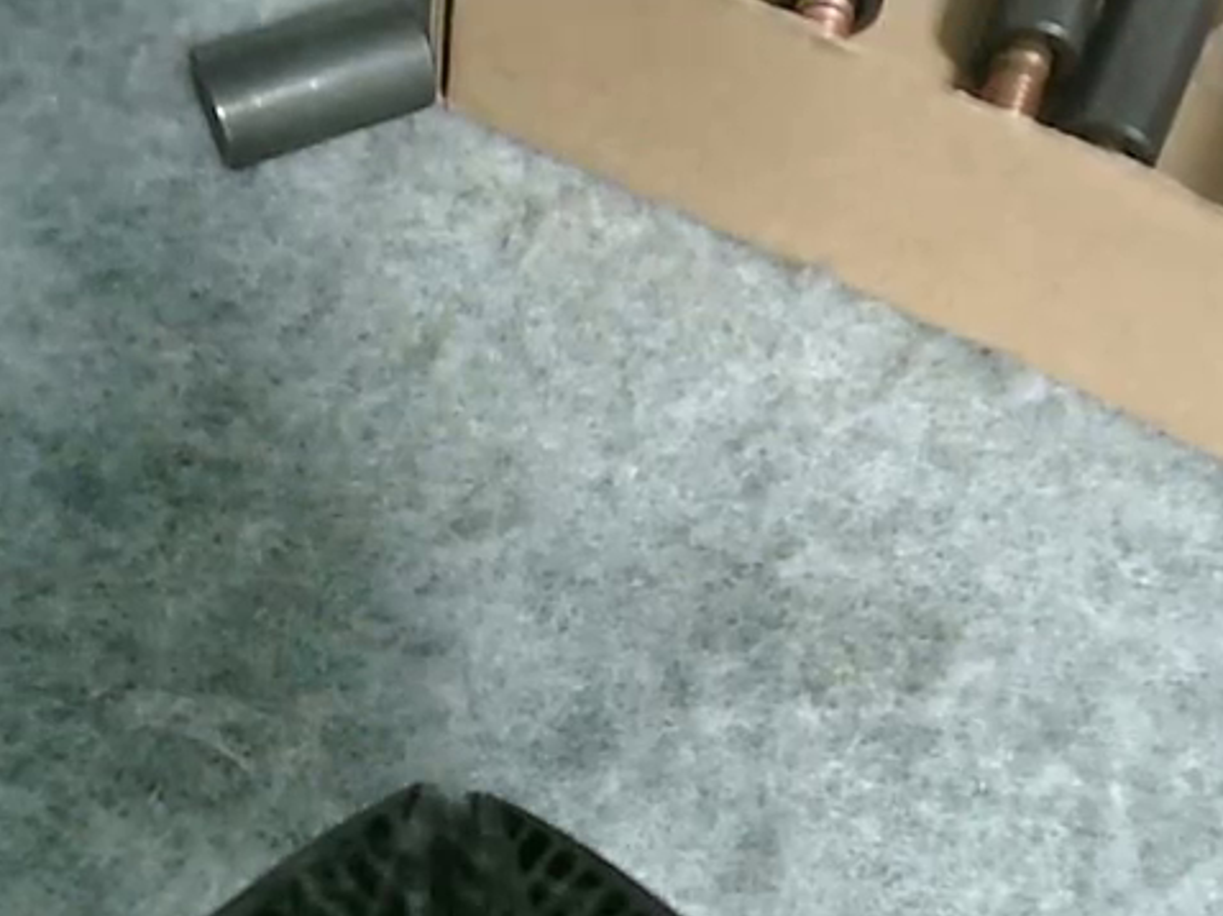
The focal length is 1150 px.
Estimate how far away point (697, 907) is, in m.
0.16
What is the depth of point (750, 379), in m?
0.19
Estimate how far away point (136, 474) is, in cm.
16.8
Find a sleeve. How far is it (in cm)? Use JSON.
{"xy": [315, 70], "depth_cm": 17.2}
